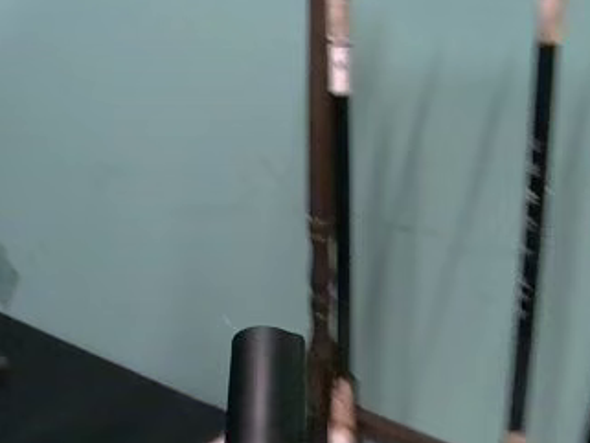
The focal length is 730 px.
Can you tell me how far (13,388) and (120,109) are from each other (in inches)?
10.10

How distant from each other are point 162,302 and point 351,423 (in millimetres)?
286

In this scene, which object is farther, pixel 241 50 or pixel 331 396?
pixel 241 50

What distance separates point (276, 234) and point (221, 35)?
0.142 m

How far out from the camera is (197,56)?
1.689 ft

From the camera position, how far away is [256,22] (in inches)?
18.83

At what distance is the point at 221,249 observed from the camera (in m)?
0.546

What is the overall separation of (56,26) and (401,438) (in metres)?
0.441

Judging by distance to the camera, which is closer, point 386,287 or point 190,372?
point 386,287

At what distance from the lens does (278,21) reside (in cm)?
46.7

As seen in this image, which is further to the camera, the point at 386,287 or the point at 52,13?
the point at 52,13

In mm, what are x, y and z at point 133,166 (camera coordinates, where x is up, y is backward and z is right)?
(45, -583, -132)

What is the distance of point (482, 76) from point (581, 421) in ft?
0.642

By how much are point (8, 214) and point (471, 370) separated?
48.9 cm

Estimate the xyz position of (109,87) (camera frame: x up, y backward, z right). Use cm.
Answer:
(10.8, -57.6, -15.0)

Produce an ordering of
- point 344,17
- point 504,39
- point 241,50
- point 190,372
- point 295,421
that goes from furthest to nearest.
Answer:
point 190,372 → point 241,50 → point 504,39 → point 344,17 → point 295,421

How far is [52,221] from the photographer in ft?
2.192

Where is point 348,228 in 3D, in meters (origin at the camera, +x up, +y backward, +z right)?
(-0.003, -0.329, 0.023)

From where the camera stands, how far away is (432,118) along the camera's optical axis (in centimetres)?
41.9

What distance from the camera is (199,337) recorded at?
22.96 inches

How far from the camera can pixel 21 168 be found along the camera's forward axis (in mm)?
678

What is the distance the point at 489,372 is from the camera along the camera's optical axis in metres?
0.435

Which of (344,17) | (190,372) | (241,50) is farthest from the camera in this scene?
(190,372)
